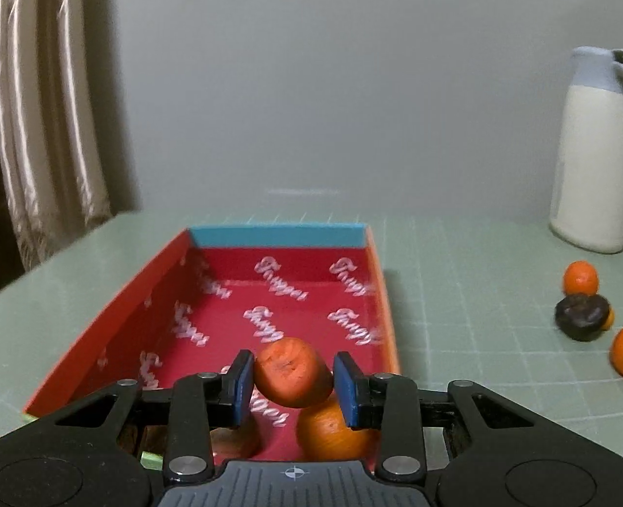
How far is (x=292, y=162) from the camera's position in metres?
0.578

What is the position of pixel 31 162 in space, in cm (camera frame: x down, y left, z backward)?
(-17.3, 50.4, -50.5)

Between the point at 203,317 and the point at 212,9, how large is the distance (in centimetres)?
51.5

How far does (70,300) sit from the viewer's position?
1.077 feet

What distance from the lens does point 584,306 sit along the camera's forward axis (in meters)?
0.236

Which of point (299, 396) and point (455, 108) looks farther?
point (455, 108)

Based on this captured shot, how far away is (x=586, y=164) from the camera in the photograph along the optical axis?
0.358 meters

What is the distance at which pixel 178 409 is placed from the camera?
78mm

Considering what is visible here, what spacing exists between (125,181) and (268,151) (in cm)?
31.6

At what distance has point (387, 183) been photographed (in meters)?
0.554

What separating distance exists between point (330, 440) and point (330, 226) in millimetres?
216

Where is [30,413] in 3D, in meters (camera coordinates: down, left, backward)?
(0.073, 0.131, -0.121)

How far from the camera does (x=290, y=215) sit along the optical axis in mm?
566

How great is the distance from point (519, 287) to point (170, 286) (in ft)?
1.081

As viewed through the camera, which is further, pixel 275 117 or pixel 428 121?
pixel 275 117

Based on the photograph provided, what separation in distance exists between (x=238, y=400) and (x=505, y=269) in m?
0.351

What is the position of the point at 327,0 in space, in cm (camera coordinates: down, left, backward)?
(-38.8, -2.9, -46.3)

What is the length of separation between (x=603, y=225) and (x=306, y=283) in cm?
39.5

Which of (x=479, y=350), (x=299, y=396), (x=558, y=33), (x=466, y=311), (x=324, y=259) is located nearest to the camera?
(x=299, y=396)

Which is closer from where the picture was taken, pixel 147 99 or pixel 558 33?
pixel 558 33

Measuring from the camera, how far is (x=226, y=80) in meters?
0.548

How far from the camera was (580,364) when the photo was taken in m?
0.214

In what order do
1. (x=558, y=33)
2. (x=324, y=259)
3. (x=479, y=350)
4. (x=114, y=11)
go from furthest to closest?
(x=114, y=11), (x=558, y=33), (x=324, y=259), (x=479, y=350)
